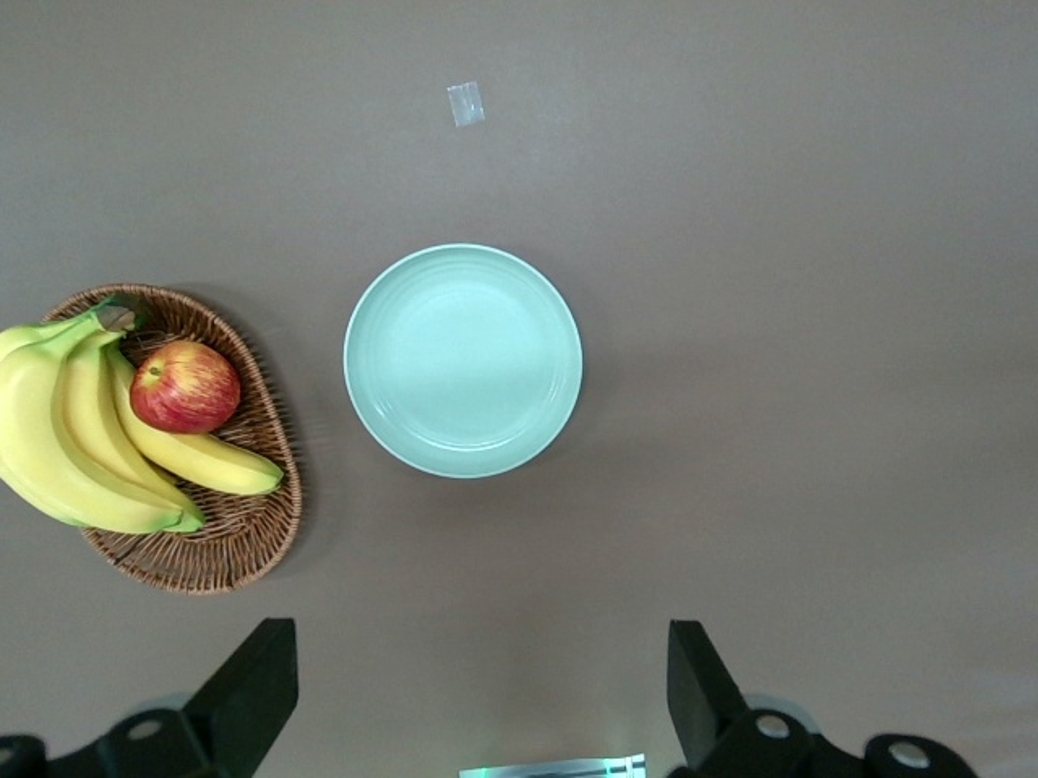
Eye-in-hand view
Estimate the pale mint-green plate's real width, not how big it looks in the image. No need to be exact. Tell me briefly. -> The estimated width of the pale mint-green plate is 20 cm.
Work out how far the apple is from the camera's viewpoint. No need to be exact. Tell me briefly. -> The depth of the apple is 47 cm.
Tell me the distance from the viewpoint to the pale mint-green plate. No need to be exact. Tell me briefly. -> The camera is separated from the pale mint-green plate by 54 cm.
